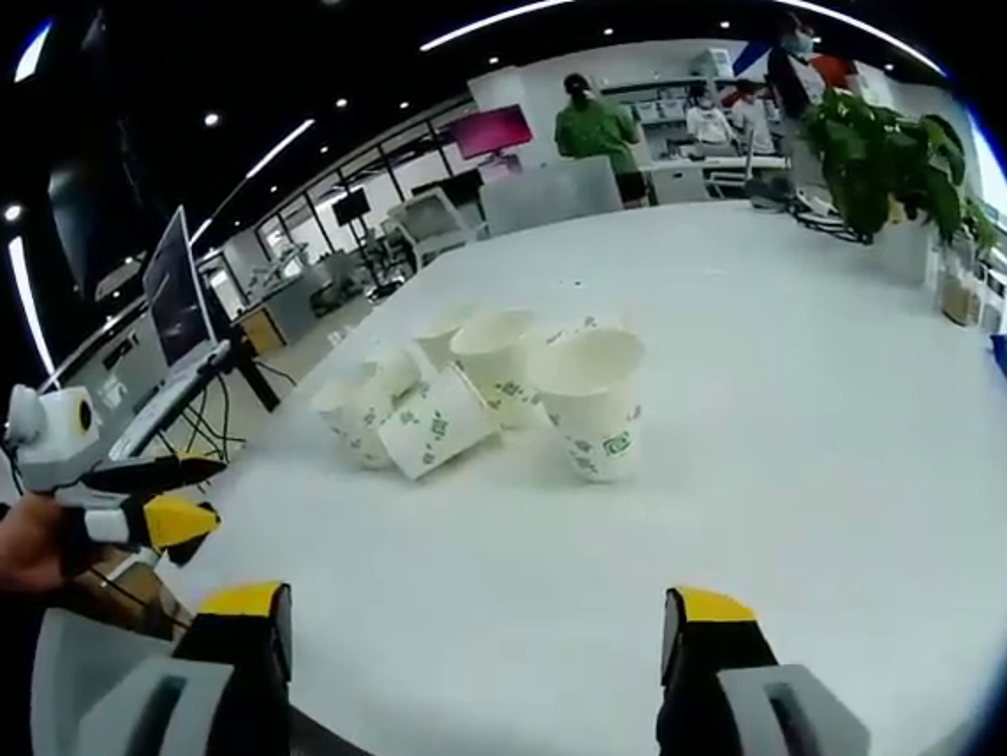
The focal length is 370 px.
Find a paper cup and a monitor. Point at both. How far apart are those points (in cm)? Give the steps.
Paper cup: pixel (585, 372), depth ≈ 22.8 cm
Monitor: pixel (492, 131), depth ≈ 232.6 cm
Gap in the image plane ≈ 217.0 cm
Depth gap = 232.6 - 22.8 = 209.8 cm
Straight-line distance = sqrt(gap in the image plane^2 + depth gap^2) = sqrt(217.0^2 + 209.8^2) = 301.8 cm
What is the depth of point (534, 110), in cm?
336.3
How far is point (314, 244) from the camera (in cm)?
480.4
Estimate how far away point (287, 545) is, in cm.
29.6
